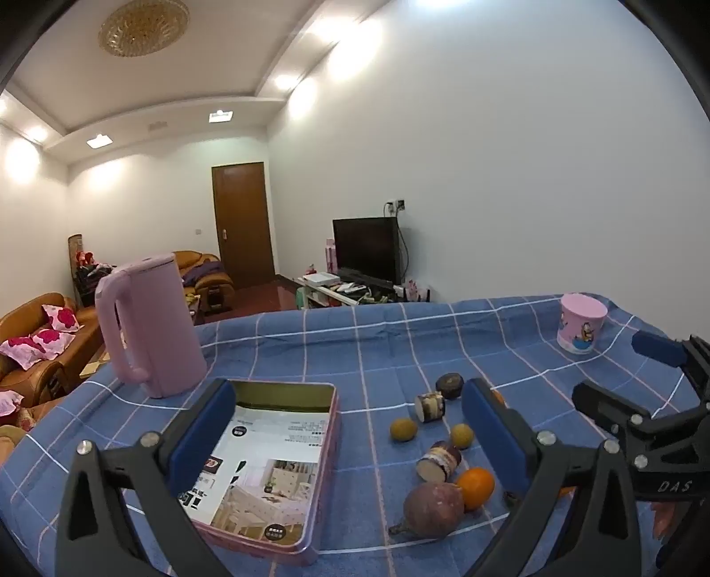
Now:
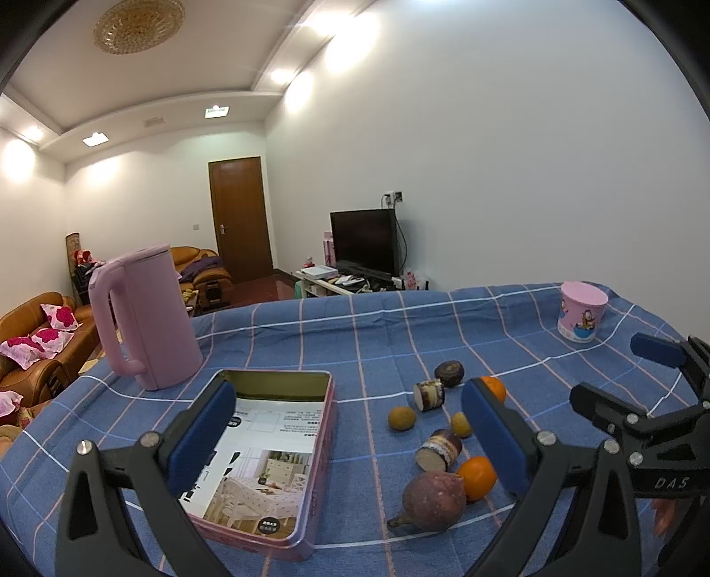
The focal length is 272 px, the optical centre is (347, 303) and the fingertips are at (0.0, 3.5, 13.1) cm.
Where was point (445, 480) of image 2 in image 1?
[444, 490]
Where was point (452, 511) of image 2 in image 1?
[450, 519]
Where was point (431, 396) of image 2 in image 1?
[432, 408]
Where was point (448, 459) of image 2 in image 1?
[448, 470]
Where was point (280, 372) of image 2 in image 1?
[284, 384]
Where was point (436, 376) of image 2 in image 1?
[437, 389]
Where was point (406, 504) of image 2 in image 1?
[406, 513]
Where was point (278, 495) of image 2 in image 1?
[283, 502]
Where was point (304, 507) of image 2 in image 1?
[310, 515]
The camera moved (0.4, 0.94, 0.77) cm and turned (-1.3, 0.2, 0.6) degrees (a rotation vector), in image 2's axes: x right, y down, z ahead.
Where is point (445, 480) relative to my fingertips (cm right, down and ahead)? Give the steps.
Same point in image 1: (444, 490)
Lens distortion: too large to triangulate
Estimated depth ≈ 15.2 cm
Right of the camera ≈ 6.9 cm
Down from the camera ≈ 12.4 cm
Offset = (right, down, depth) − fingertips = (6.9, 12.4, 15.2) − (0.0, 3.5, 13.1) = (6.9, 8.9, 2.1) cm
If I closed now, would that point be between the fingertips? no
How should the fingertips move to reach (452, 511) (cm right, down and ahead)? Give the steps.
Same point in image 1: (450, 519)
Lens distortion: too large to triangulate
Estimated depth ≈ 13.2 cm
Right of the camera ≈ 7.0 cm
Down from the camera ≈ 13.9 cm
Offset = (right, down, depth) − fingertips = (7.0, 13.9, 13.2) − (0.0, 3.5, 13.1) = (7.0, 10.4, 0.1) cm
If I closed now, would that point be between the fingertips? no
